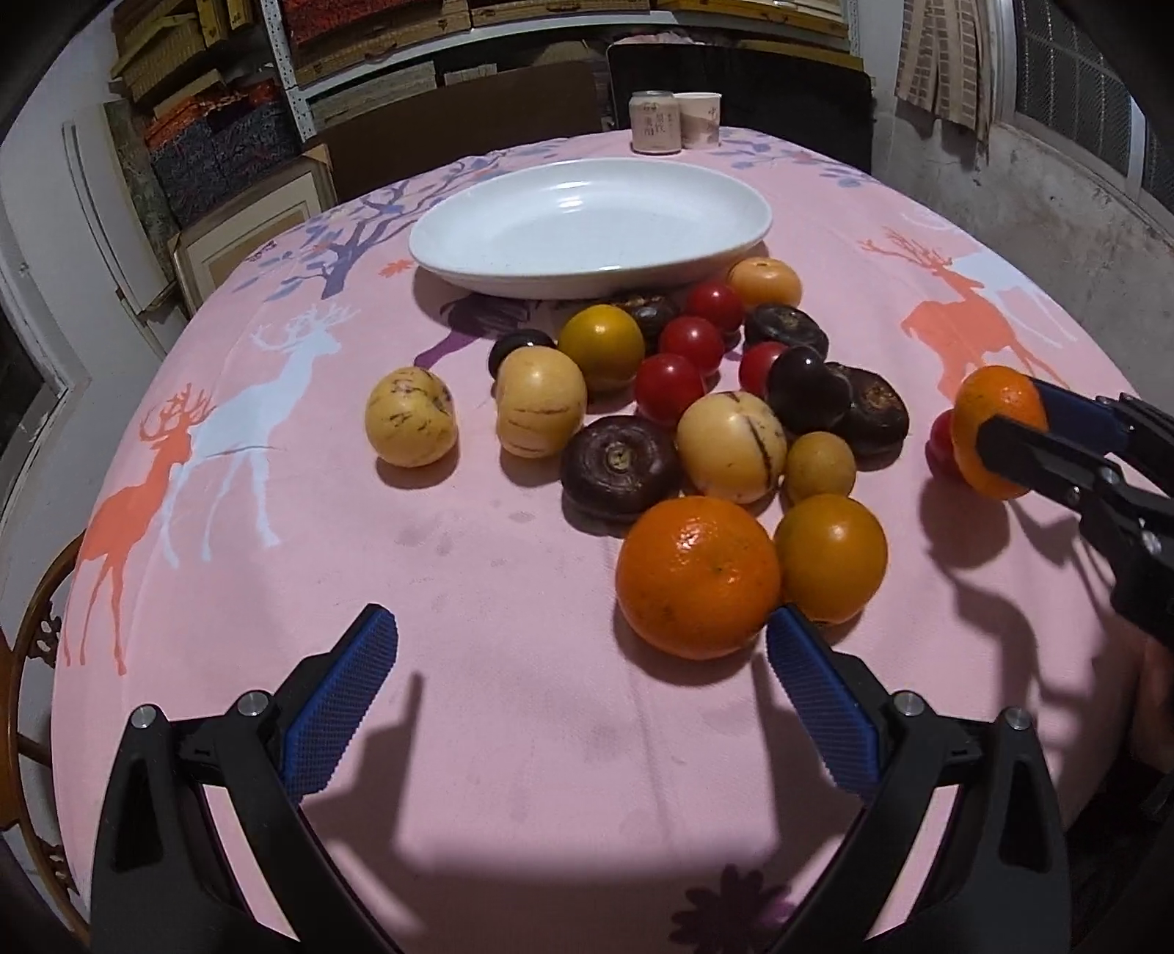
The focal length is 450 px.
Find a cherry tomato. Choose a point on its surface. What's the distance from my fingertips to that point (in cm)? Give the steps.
Where the fingertips would meet: at (579, 601), depth: about 13.1 cm
Cherry tomato: at (670, 382), depth: about 16.5 cm
Forward = object depth - fingertip depth = 16.5 - 13.1 = 3.4 cm
Right of the fingertips: about 3.4 cm
Down from the fingertips: about -7.3 cm
Distance = sqrt(forward^2 + right^2 + down^2) = sqrt(3.4^2 + 3.4^2 + (-7.3)^2) = 8.7 cm
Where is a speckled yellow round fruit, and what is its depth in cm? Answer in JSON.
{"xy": [409, 419], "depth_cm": 16.1}
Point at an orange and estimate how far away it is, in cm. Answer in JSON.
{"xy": [698, 564], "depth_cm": 10.6}
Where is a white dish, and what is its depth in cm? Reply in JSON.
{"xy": [580, 227], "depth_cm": 30.2}
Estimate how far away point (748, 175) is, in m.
0.392
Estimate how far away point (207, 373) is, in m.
0.272
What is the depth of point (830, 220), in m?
0.306
